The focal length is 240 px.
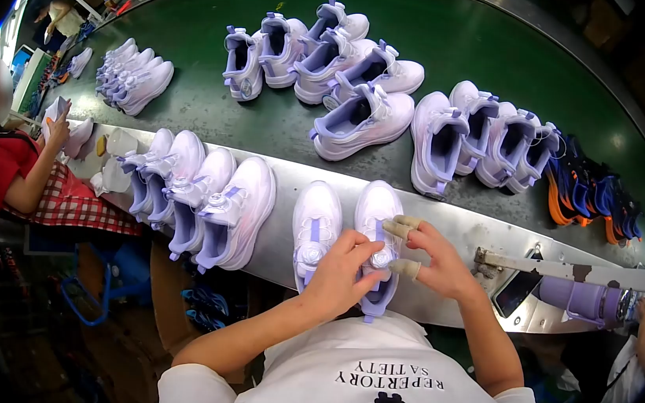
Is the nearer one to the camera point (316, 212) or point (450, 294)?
point (450, 294)

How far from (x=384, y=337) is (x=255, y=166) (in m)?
0.35

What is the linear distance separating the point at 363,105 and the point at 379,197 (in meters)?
0.17

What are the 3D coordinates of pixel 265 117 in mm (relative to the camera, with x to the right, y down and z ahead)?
(-129, -192, 521)

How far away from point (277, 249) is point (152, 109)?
0.60 m

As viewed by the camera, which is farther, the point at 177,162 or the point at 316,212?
the point at 177,162

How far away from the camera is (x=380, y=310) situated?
1.047 feet

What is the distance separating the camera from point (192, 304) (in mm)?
803

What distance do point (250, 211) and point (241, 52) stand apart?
381mm

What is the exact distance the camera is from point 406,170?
0.47 m

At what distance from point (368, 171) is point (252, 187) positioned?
22.5 centimetres

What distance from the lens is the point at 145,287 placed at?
3.142 ft

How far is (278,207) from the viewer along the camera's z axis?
1.517 ft

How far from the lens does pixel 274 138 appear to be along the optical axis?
1.654ft

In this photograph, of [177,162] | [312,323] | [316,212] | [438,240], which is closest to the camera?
[312,323]

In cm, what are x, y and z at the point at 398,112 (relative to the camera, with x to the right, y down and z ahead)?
(14.8, -17.5, 43.6)

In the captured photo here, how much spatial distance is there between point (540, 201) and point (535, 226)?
2.78 inches

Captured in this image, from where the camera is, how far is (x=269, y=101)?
0.53m

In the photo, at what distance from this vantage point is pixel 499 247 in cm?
40.1

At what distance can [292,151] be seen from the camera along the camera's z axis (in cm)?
49.1

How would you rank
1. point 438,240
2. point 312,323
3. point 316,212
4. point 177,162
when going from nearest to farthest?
point 312,323
point 438,240
point 316,212
point 177,162

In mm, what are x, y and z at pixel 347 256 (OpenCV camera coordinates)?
(30, 64, 281)

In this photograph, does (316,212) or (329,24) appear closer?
(316,212)
